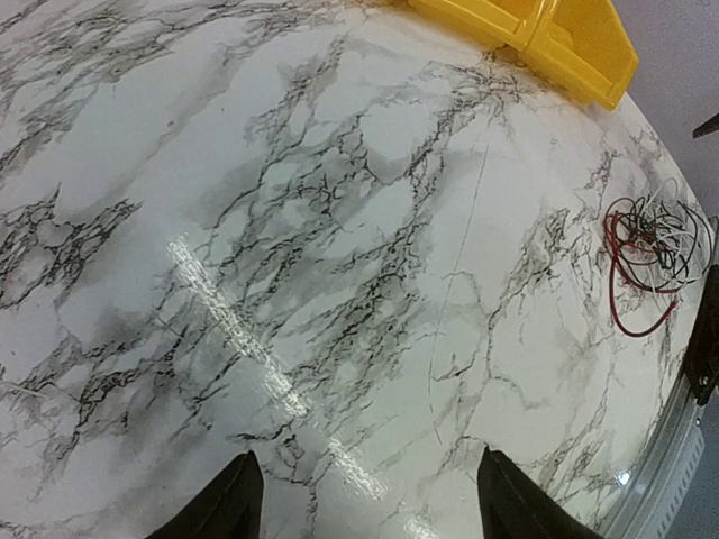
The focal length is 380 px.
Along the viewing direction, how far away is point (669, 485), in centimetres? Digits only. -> 25.3
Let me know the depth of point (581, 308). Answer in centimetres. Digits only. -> 25.6
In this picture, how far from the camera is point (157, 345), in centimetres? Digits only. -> 16.7
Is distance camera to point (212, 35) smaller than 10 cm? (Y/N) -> N
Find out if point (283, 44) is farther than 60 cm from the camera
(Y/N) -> N
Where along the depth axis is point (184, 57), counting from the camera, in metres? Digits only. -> 0.210
